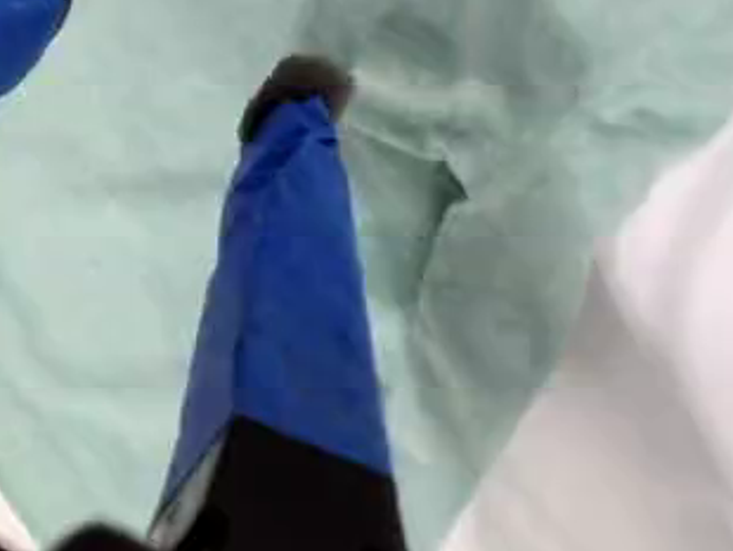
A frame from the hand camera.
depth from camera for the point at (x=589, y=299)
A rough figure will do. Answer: About 299 millimeters
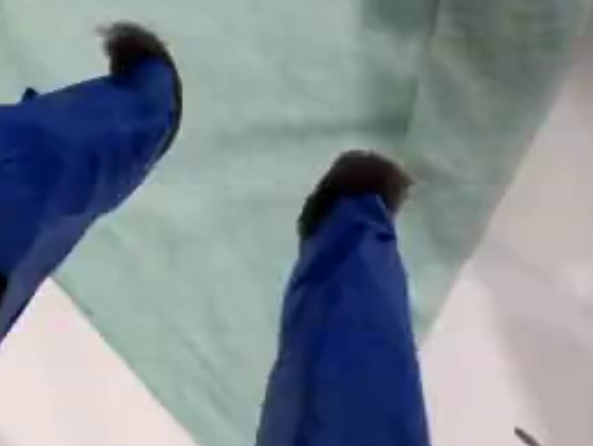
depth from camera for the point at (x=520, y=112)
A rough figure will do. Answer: About 286 millimeters
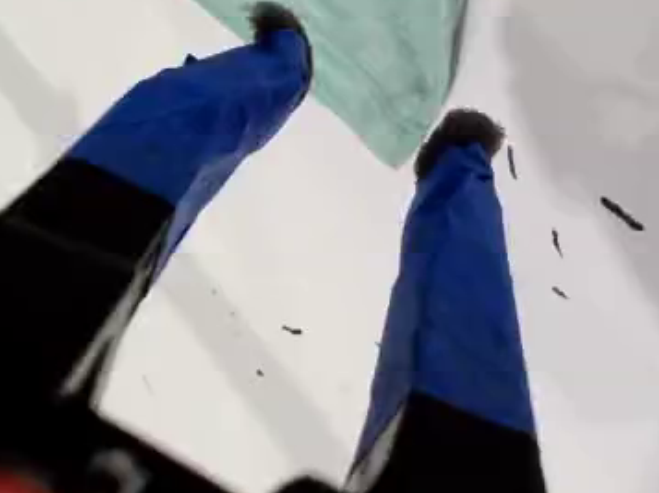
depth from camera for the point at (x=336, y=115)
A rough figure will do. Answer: About 324 millimeters
